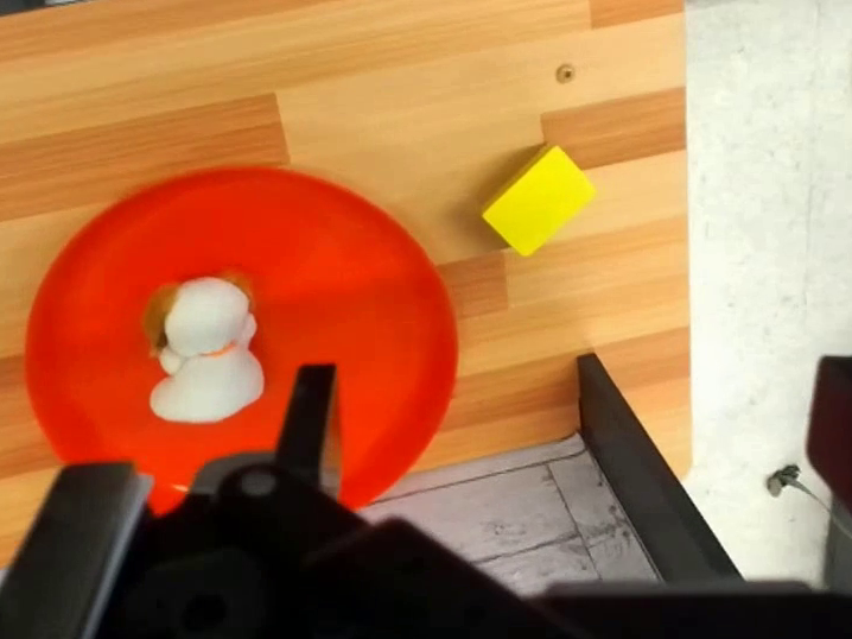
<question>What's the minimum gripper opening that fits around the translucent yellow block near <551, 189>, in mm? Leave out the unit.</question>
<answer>29</answer>
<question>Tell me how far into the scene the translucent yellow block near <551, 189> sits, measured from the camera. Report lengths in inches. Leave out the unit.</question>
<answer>14.3</answer>
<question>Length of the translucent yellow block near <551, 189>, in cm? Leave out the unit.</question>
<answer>4.2</answer>
